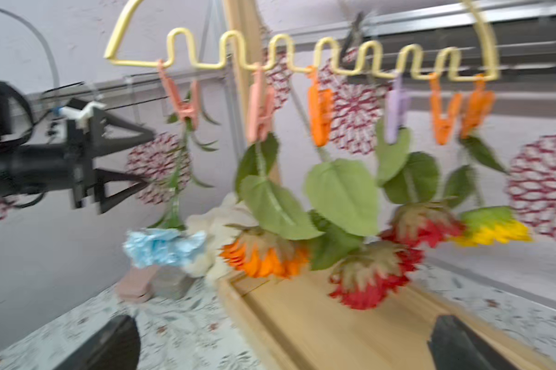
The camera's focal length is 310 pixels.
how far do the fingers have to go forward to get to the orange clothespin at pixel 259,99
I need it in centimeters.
Roughly 27.3 cm ahead of the tips.
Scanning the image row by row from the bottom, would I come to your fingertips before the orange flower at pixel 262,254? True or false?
True.
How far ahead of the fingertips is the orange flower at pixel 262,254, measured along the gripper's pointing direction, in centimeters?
Approximately 19.0 cm.
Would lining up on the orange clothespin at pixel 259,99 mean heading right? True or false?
false
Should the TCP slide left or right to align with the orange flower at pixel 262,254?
Left, I think.
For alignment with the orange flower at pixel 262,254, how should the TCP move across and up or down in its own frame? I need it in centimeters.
It's 2.6 cm to the left and 14.6 cm down in the gripper's frame.
